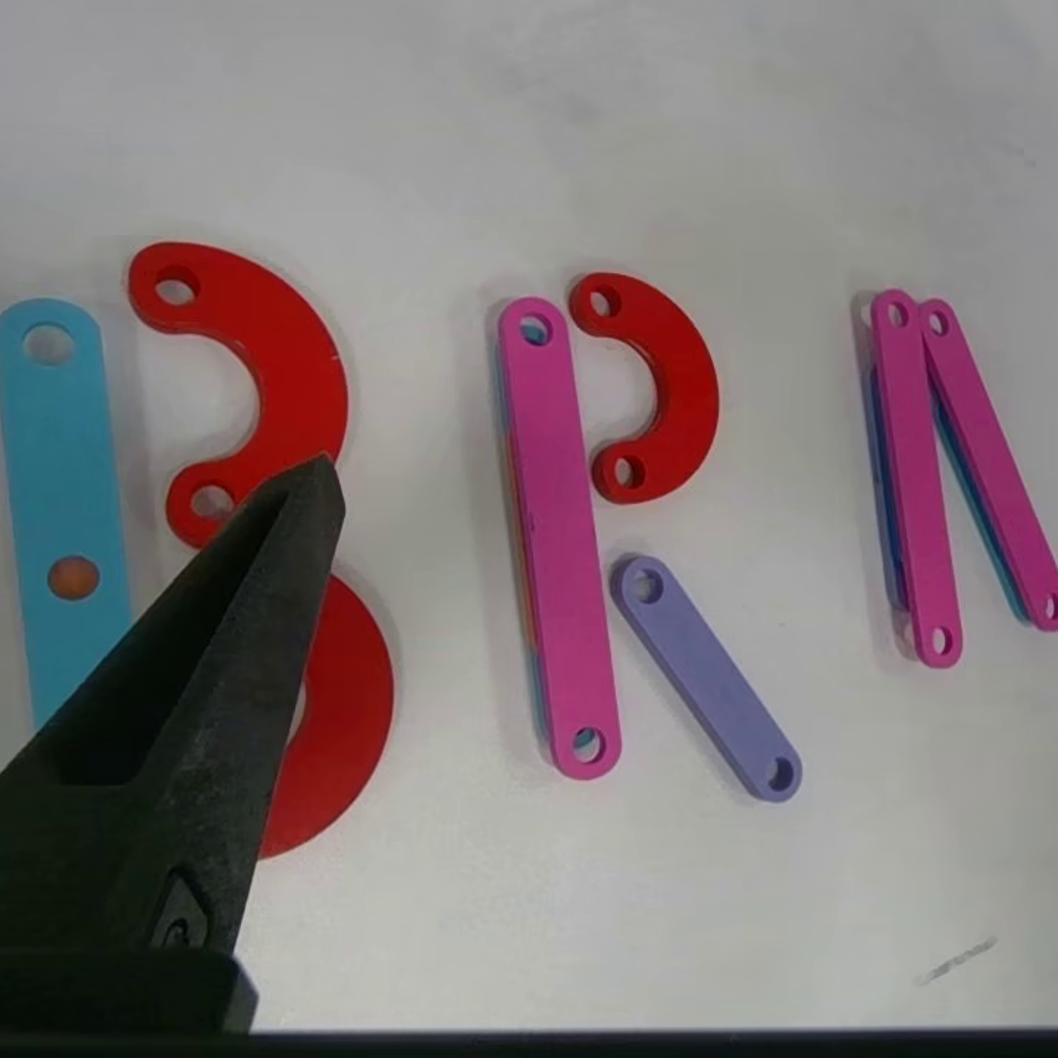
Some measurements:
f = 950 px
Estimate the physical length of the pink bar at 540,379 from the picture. 0.130 m
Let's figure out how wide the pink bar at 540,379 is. 0.021 m
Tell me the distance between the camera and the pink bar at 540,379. 0.260 m
